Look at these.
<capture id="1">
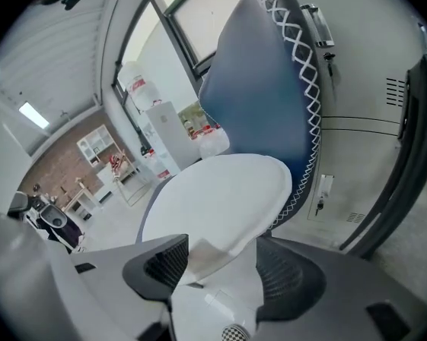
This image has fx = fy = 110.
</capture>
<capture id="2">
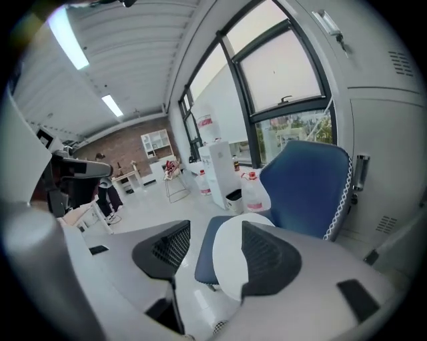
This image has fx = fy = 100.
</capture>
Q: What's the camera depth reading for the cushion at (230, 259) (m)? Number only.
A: 0.33
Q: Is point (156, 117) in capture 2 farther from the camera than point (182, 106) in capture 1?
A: Yes
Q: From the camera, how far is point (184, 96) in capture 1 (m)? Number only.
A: 1.37
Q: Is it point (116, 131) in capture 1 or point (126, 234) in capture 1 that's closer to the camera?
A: point (126, 234) in capture 1
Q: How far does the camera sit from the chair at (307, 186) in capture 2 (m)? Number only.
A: 0.24
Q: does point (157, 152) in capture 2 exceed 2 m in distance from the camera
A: Yes
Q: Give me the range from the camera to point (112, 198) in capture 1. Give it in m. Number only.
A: 2.57
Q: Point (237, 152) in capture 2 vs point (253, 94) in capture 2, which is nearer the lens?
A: point (253, 94) in capture 2
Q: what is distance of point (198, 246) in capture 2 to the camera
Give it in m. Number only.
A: 0.89
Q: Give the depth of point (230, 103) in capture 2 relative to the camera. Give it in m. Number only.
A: 1.41
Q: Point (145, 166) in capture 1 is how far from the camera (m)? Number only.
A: 3.39
